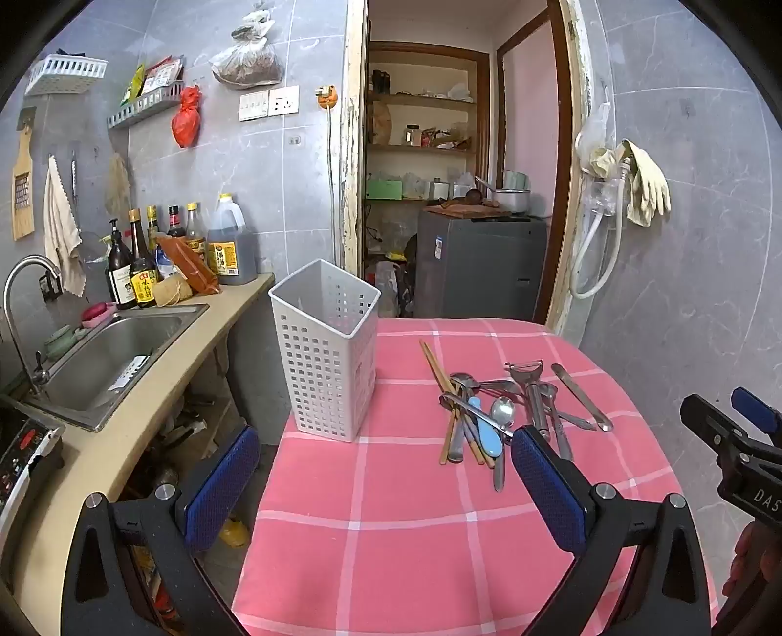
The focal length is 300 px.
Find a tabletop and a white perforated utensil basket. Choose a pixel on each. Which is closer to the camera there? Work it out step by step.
Tabletop: pixel (391, 529), depth: about 22.5 cm
White perforated utensil basket: pixel (325, 362), depth: about 26.6 cm
Comparison: 22.5 < 26.6
Closer to the camera: tabletop
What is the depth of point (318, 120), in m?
0.614
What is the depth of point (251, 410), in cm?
106.7
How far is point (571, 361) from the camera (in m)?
0.437
